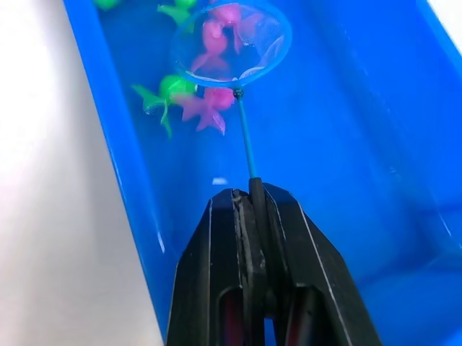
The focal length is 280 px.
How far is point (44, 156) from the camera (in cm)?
17.1
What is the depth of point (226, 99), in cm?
17.2
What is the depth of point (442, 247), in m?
0.17
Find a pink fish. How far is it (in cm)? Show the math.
Location: (219, 99)
Edge pixels: (204, 91), (204, 128)
Size in pixels = 128 - 91 = 37 px
True size: about 2.2 cm
Distance from the camera = focal length * true size / size in pixels = 280 * 2.2 / 37 = 16.6 cm
